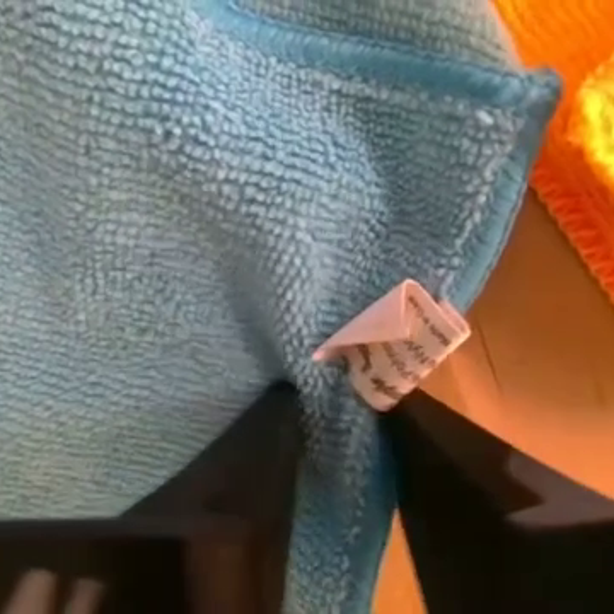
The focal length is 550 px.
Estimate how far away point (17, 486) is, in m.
0.105
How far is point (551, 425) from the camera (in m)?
0.103
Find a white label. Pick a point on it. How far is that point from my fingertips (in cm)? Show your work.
Where the fingertips would meet: pixel (346, 403), depth ≈ 10.9 cm
White label: pixel (399, 341), depth ≈ 9.1 cm
Forward = object depth - fingertip depth = 9.1 - 10.9 = -1.8 cm
Right of the fingertips ≈ 0.7 cm
Down from the fingertips ≈ -1.3 cm
Distance = √(forward² + right² + down²) = √((-1.8)² + 0.7² + (-1.3)²) = 2.3 cm
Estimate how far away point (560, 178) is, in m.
0.084
